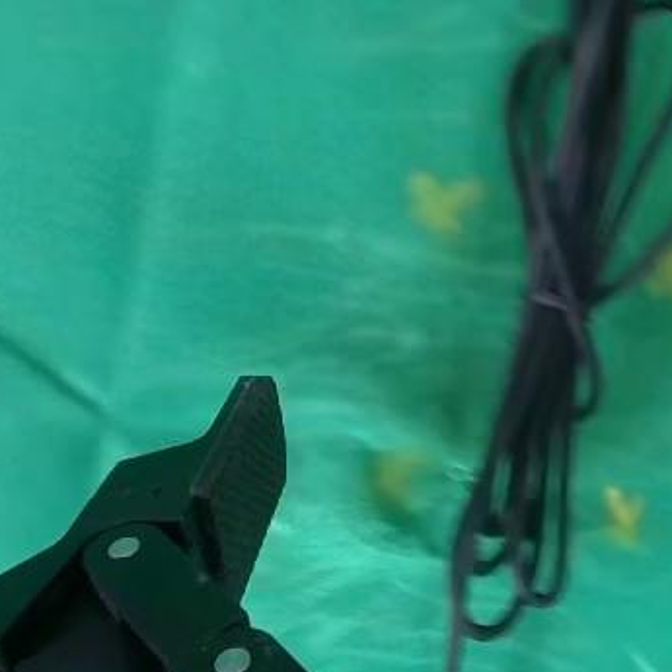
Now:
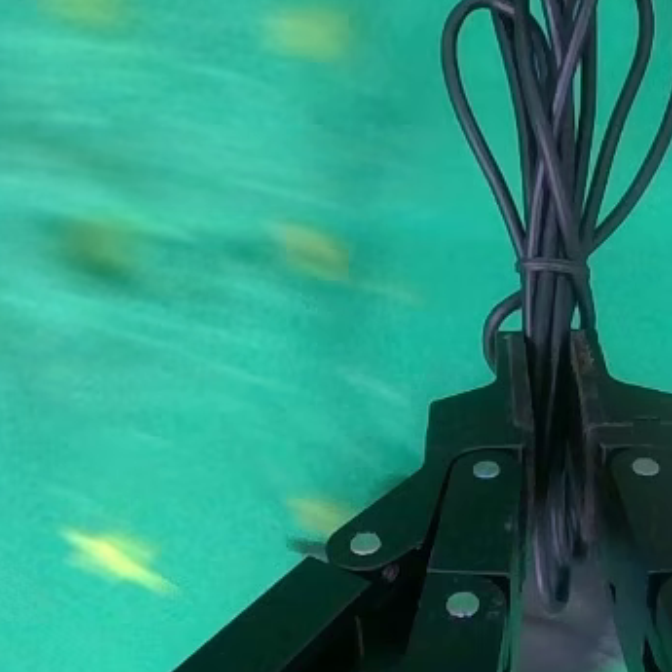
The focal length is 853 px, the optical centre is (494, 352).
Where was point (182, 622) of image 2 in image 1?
out of view
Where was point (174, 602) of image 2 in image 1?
out of view
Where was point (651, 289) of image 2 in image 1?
out of view
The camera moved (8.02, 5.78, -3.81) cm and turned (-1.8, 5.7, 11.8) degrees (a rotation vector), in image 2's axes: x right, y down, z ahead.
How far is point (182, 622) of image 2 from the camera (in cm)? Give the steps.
In image 1: out of view, so can't triangulate
Estimated depth: about 25.2 cm
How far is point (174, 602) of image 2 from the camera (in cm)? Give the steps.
In image 1: out of view, so can't triangulate
Estimated depth: about 25.0 cm
